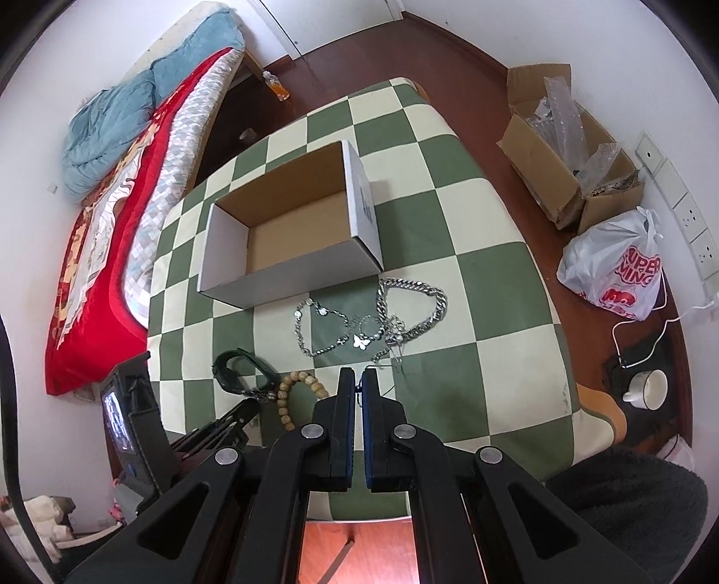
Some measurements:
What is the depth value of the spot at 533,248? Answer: ~61.9 cm
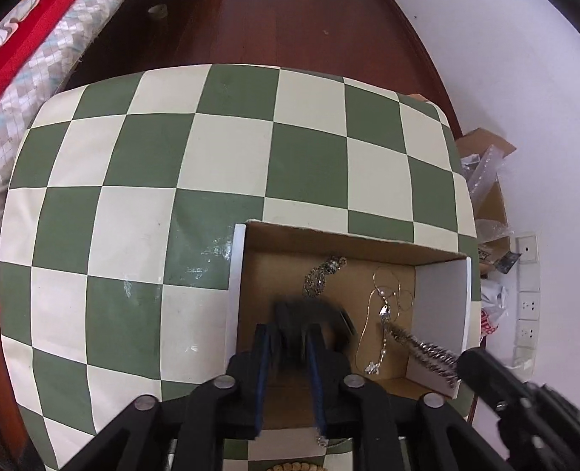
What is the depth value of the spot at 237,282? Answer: ~13.5 cm
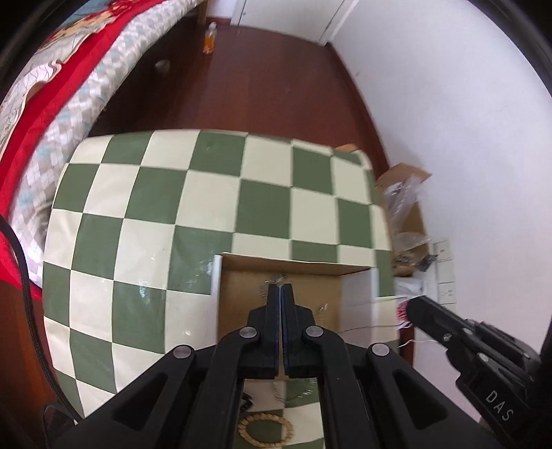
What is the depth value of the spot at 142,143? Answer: ~25.6 cm
